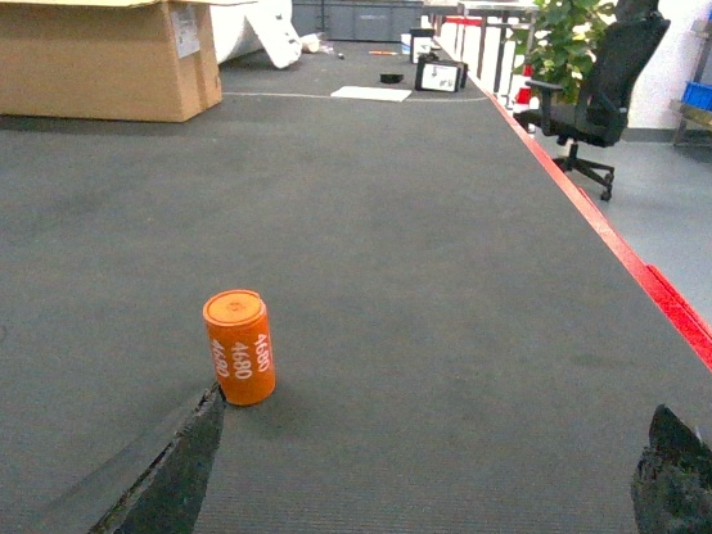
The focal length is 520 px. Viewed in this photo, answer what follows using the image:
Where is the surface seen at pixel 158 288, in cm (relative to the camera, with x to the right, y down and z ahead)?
(-21.1, 2.3, 55.8)

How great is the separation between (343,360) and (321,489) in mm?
133

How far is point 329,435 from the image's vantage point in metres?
0.375

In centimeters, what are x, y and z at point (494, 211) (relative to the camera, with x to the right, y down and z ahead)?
(20.7, -8.3, 77.4)

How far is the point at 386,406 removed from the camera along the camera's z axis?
1.316 ft

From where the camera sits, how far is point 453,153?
40.22 inches

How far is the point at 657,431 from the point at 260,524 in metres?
0.286

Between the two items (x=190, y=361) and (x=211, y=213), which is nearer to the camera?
(x=190, y=361)

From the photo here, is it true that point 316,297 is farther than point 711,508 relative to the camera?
Yes

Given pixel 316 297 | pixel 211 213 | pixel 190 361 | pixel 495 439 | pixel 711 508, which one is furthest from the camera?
pixel 211 213

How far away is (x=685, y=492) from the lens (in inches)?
3.21

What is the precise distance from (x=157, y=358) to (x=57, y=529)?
412mm

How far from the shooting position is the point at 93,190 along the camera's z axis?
82.1 cm

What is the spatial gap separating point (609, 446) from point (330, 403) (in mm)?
212

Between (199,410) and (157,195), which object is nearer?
(199,410)

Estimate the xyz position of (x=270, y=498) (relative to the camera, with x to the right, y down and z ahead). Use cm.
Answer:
(-5.6, 15.2, 33.2)

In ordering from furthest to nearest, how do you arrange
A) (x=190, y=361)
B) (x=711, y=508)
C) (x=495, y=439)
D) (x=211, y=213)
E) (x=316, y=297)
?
1. (x=211, y=213)
2. (x=316, y=297)
3. (x=190, y=361)
4. (x=495, y=439)
5. (x=711, y=508)

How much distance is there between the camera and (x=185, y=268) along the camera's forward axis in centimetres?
59.5

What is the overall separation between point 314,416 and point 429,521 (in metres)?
0.117

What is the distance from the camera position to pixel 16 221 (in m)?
0.712

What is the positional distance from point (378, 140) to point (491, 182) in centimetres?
30.3

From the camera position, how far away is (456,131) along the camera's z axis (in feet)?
3.806

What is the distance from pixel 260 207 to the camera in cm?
76.7
